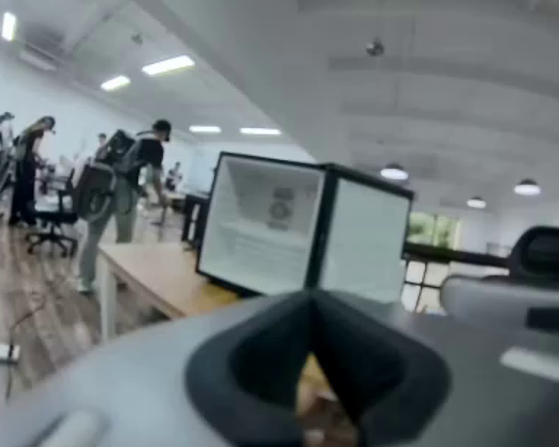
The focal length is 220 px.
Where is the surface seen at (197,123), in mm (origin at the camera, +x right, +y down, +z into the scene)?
(-2039, -2340, 4812)

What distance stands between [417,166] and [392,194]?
17.030 ft

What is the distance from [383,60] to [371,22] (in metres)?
0.747

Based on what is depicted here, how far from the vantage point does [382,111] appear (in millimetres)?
3701

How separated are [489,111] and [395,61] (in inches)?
87.68

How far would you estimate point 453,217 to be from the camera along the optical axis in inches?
173.09

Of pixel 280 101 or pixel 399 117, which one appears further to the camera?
pixel 399 117

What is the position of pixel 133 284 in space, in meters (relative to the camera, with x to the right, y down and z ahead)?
(-0.486, 0.217, 0.684)

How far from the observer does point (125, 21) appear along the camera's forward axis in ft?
6.241

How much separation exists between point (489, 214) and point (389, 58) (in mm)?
4586

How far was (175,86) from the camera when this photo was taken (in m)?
3.405

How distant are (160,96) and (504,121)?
277.49 inches

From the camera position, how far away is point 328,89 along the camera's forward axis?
3.377 metres

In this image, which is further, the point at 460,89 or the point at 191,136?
the point at 191,136

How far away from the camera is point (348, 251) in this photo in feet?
2.099

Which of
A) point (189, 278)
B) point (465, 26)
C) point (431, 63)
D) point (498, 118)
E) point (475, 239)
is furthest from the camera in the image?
point (475, 239)

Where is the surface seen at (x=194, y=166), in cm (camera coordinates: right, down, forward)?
(-205.0, -129.4, 499.5)

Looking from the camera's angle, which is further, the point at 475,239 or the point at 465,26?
the point at 475,239

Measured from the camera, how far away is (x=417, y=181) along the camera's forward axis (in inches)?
189.63

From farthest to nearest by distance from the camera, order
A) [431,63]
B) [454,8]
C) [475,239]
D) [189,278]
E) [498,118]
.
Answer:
[475,239]
[498,118]
[431,63]
[454,8]
[189,278]

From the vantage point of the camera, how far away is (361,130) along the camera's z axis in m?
4.450

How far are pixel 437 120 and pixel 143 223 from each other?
5.982 metres

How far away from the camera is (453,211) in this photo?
4.404 metres
